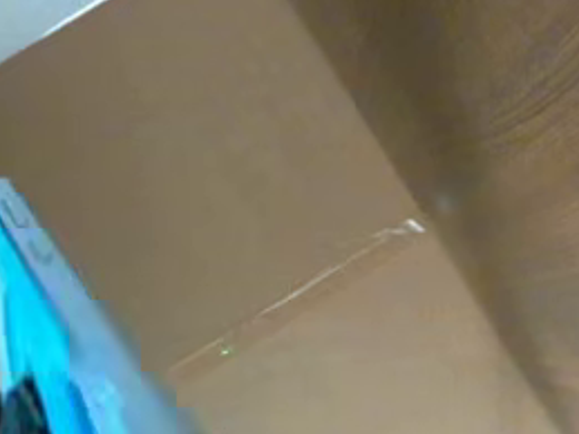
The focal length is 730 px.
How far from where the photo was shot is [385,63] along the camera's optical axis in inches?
26.81

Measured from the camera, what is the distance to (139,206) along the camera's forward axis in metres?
0.845

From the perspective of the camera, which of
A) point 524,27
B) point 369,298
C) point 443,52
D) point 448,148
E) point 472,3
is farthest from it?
point 369,298

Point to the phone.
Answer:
(77,432)

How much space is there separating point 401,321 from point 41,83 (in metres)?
0.496

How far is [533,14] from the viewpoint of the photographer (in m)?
0.404

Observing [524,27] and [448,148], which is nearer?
[524,27]

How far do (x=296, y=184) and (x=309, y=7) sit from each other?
195 mm

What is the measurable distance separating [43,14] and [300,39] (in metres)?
0.291

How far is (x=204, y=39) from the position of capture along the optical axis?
0.882 metres

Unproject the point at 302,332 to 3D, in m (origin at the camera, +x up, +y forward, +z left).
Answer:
(-0.131, 0.818, -0.017)

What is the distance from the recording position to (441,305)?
32.29 inches

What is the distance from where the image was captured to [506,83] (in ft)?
1.574

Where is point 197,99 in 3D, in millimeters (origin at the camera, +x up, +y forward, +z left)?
(135, 866, 104)

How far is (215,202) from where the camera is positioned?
2.771 ft

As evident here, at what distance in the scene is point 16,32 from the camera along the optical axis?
86.3 cm

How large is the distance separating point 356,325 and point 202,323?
0.571 ft

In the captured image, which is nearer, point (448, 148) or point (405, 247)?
point (448, 148)
